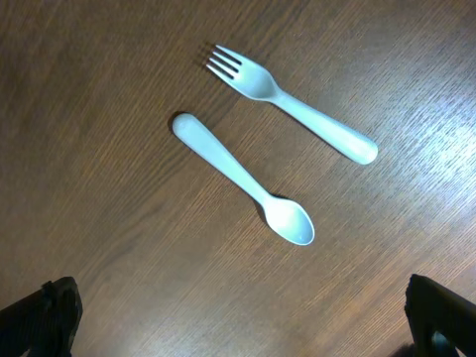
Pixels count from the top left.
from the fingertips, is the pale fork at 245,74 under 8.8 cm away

No

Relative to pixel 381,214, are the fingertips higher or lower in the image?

Lower

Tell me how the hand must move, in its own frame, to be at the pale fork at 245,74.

Right 0.7 cm / up 4.0 cm / forward 18.9 cm

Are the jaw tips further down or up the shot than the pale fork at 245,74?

Down

